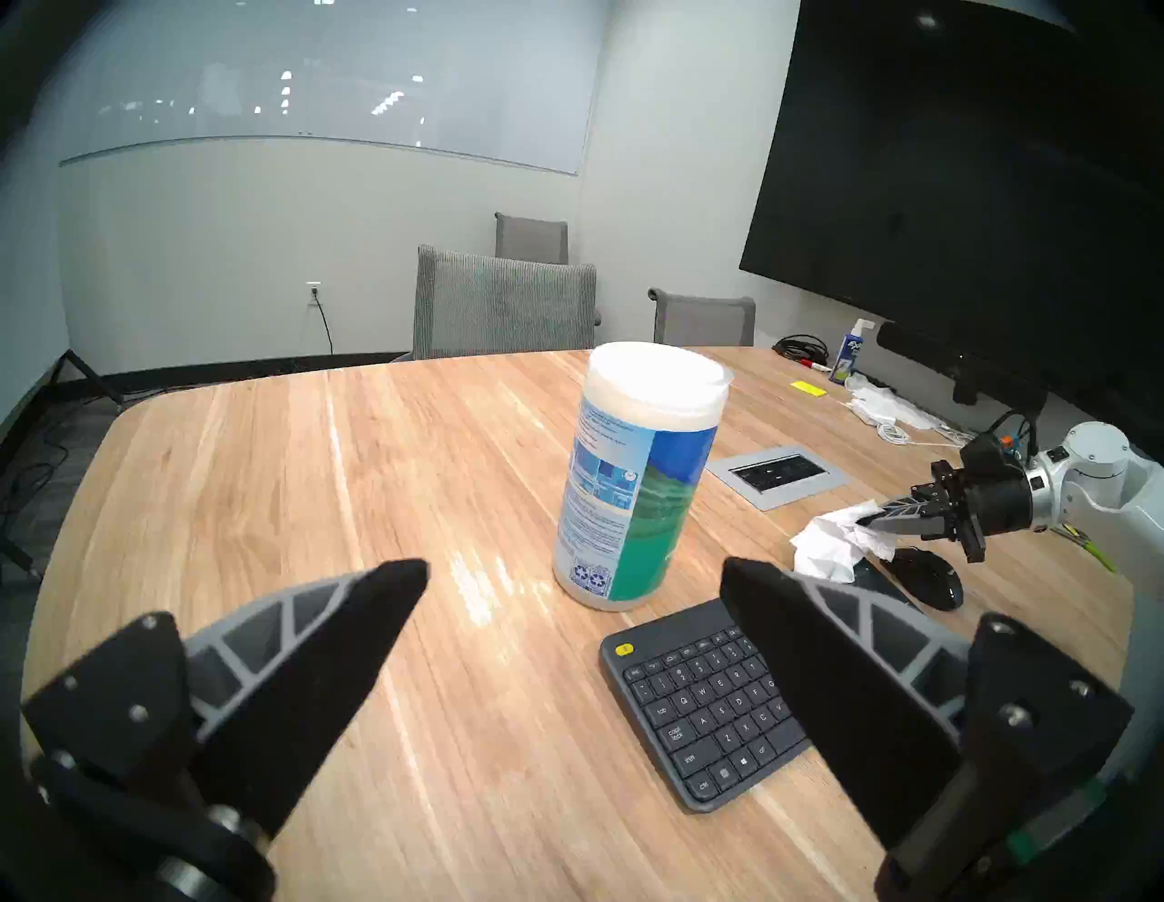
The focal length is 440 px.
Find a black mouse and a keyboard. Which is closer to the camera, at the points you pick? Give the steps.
Black mouse: pixel (923, 574), depth ≈ 45.5 cm
Keyboard: pixel (697, 690), depth ≈ 30.9 cm
Comparison: 30.9 < 45.5
Closer: keyboard
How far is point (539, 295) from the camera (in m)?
1.10
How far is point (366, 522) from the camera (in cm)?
42.8
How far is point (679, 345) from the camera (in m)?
1.27
